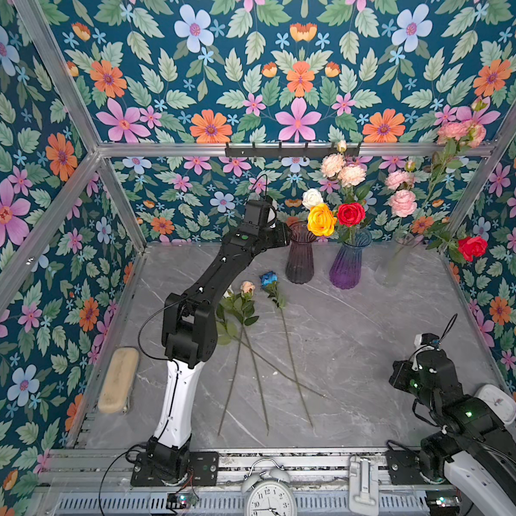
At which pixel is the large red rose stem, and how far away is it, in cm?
(351, 214), 69.4 cm
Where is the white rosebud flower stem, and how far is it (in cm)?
(311, 197), 74.4 cm
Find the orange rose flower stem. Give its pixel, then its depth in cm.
(321, 221), 70.0 cm
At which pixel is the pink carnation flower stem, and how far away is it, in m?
(403, 199), 0.874 m
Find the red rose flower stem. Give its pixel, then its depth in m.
(464, 250), 0.714 m
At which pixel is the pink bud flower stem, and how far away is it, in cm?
(471, 130), 85.8 cm
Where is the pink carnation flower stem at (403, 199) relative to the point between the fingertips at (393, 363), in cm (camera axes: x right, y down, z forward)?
4.5, -44.2, 4.8
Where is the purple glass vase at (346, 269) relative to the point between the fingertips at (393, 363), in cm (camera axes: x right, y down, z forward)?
-8.0, -24.9, 19.3
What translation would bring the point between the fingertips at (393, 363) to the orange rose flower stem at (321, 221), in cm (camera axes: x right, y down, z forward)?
-20.6, -35.4, -12.7
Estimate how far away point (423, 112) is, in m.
0.87
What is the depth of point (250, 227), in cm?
76.5
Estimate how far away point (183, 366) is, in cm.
60.7
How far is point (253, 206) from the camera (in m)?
0.75
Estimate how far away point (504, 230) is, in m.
0.93
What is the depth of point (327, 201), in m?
1.12
